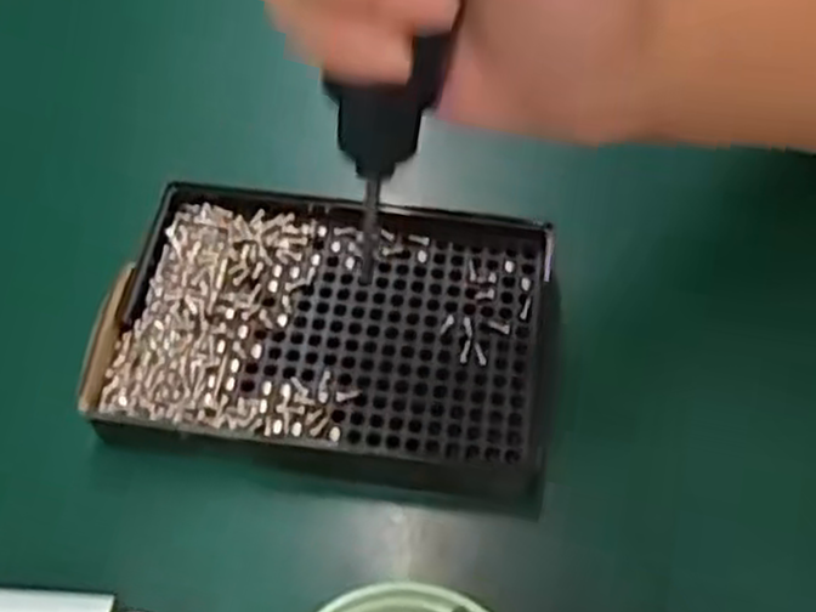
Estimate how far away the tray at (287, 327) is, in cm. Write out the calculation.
Edges: (102, 309), (552, 376)
Physical size ≈ 15.1 cm
Size in the image = √((552 − 102)² + (376 − 309)²) = 455 px
Focal length ≈ 960 px
Depth = focal length × physical size ÷ size in the image = 960 × 15.1 ÷ 455 = 31.9 cm
